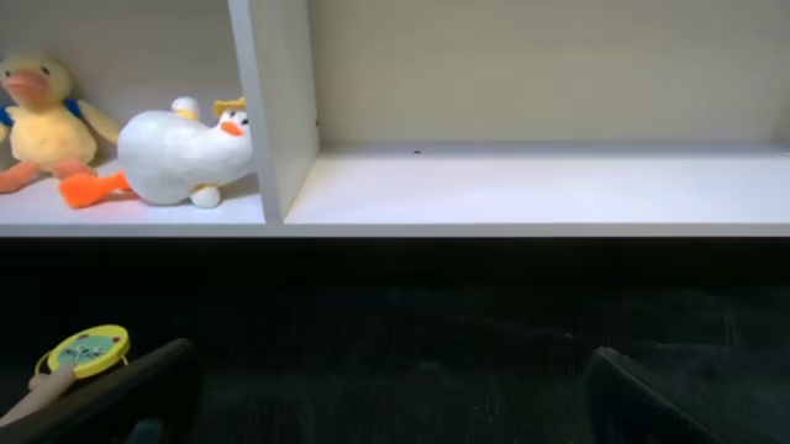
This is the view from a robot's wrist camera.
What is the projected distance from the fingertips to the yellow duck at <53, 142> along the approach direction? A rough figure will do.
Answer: 29 cm
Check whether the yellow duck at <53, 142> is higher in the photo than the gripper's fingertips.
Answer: yes
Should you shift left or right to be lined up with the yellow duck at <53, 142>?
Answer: left
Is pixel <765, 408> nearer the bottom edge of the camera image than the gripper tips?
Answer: yes
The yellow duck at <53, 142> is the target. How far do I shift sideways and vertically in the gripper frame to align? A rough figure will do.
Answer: left 33 cm, down 4 cm
